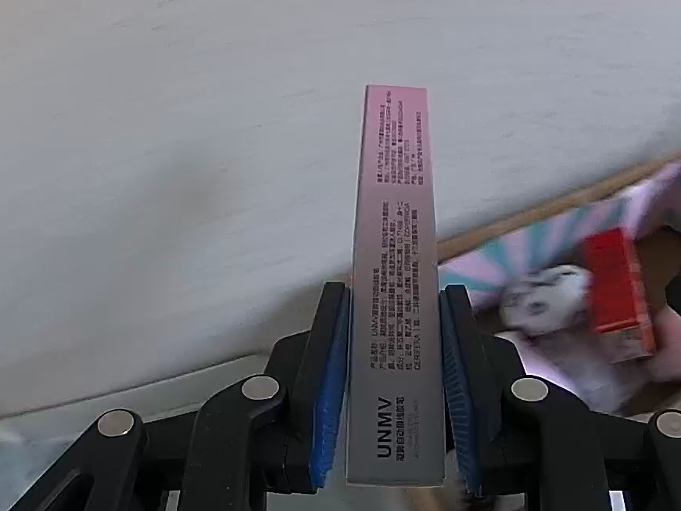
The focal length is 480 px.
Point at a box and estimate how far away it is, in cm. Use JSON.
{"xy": [396, 444], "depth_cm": 9.6}
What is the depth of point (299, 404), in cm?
7.6
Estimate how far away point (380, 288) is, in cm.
11.8
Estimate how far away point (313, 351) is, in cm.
9.0
